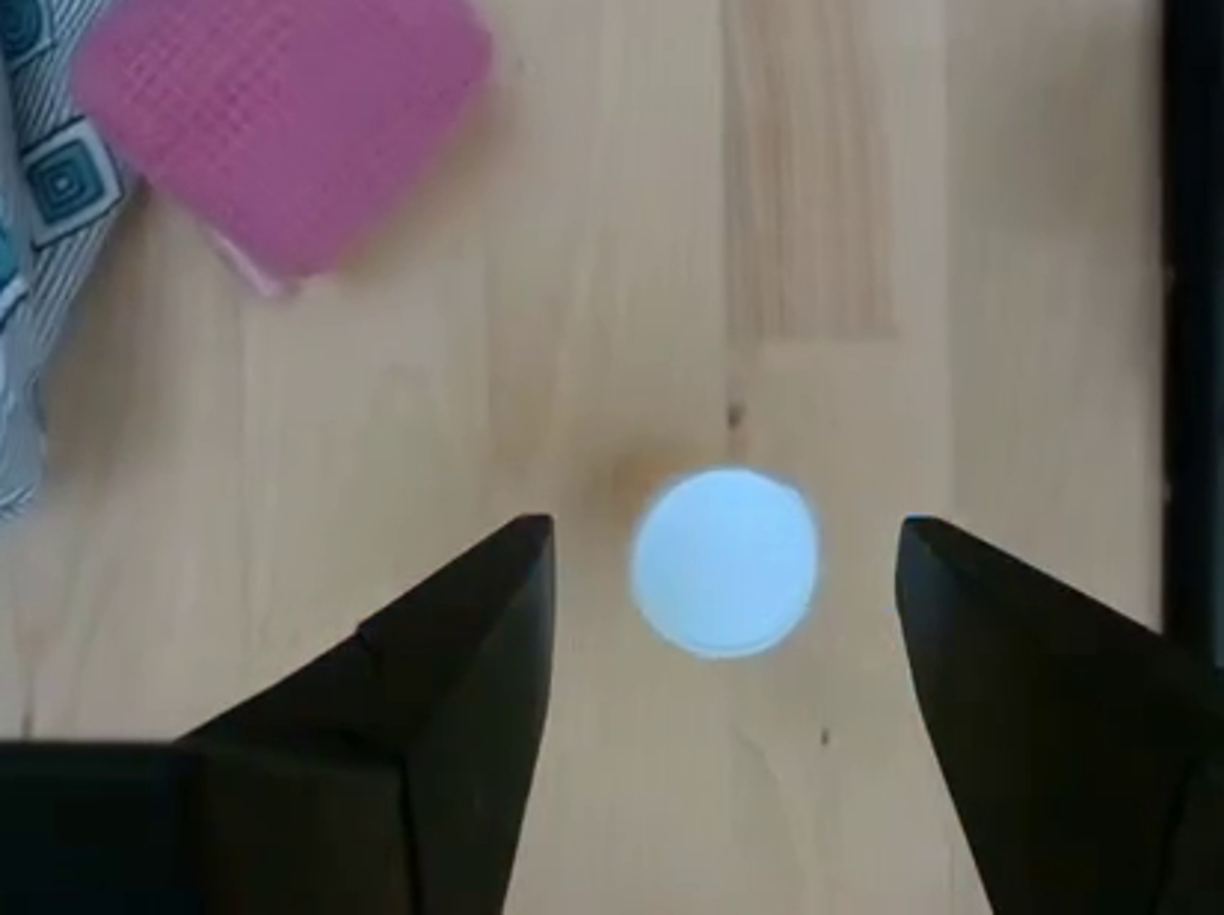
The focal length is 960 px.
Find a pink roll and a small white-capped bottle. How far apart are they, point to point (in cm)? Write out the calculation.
Pink roll: at (288, 57), depth ≈ 13.9 cm
Small white-capped bottle: at (727, 561), depth ≈ 12.8 cm
Gap in the image plane ≈ 9.5 cm
Depth gap = 13.9 − 12.8 = 1.1 cm
Total distance = √(gap in the image plane² + depth gap²) = √(9.5² + 1.1²) = 9.6 cm
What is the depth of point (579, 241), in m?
0.189
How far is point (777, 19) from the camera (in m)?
0.191
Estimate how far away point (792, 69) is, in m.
0.192
